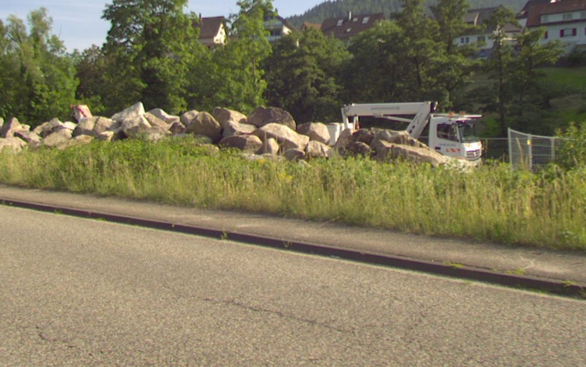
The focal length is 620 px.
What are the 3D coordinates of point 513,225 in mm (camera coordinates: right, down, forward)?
(2536, 450, 7340)

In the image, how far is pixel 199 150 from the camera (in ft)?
45.4

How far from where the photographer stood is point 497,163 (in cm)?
902

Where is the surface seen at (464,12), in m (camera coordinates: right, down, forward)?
(20.78, -20.26, 74.54)

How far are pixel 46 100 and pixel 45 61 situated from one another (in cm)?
920

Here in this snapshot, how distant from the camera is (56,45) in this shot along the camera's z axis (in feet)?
168

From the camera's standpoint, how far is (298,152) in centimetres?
1502

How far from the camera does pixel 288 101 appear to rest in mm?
78892

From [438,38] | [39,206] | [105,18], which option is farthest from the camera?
[438,38]

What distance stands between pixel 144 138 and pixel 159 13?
26866 mm

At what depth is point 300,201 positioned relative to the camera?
9.31m

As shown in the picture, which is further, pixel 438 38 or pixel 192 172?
pixel 438 38

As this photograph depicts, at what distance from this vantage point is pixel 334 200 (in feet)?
31.4

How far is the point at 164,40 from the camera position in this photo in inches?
1655

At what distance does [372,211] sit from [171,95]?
122 ft

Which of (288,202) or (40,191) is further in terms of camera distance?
(40,191)

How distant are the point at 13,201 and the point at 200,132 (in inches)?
219

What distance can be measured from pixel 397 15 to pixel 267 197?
64812 mm

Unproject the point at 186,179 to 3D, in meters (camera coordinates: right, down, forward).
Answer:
(-1.96, -0.08, 11.36)

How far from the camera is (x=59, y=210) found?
10.4 metres

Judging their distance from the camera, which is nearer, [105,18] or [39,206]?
[39,206]

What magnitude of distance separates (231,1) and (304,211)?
1218 inches

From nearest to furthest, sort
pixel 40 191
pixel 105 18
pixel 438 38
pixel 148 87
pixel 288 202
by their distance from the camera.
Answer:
1. pixel 288 202
2. pixel 40 191
3. pixel 105 18
4. pixel 148 87
5. pixel 438 38
